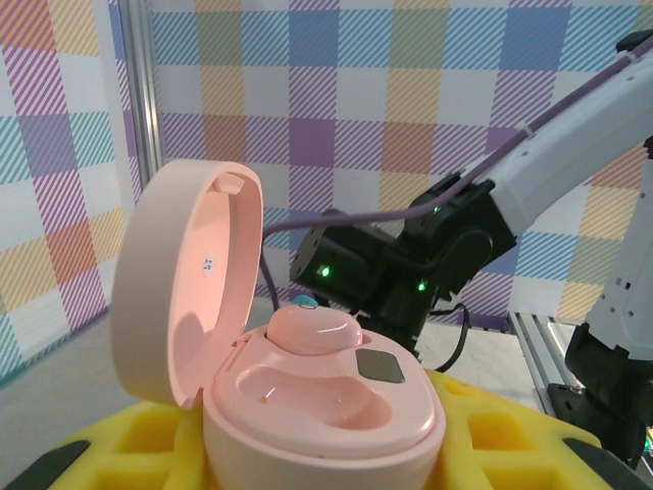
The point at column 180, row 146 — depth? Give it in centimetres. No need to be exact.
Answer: ~81 cm
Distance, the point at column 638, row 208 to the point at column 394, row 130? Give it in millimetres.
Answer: ~411 mm
